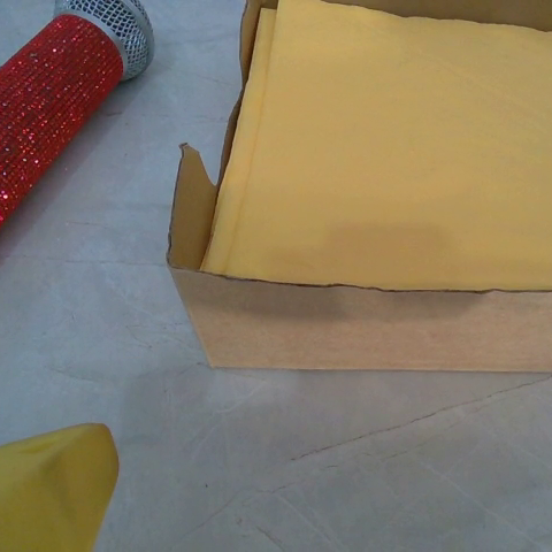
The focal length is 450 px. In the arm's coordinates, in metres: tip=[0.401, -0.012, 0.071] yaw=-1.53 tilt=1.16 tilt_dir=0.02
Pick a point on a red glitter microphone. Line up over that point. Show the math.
Red glitter microphone: pixel (45, 114)
Spot straight below the gripper: (330, 511)
Offset right in the picture: about -0.129 m
Offset up in the picture: about 0.150 m
Picture right, in the arm's axes = (cos(yaw), sin(yaw)) = (cos(-1.53), sin(-1.53)) = (0.041, -0.999)
Picture up, in the arm's axes = (-sin(yaw), cos(yaw)) = (0.999, 0.041)
Move = offset right * picture right + offset up * picture up = -0.129 * (0.041, -0.999) + 0.150 * (0.999, 0.041) = (0.145, 0.135) m
Target = tip + move = (0.401, -0.012) + (0.145, 0.135) = (0.546, 0.123) m
Length of the move = sqrt(0.145^2 + 0.135^2) = 0.198 m
Lined up before the move (within 0.02 m)? 0.198 >= 0.02, so no
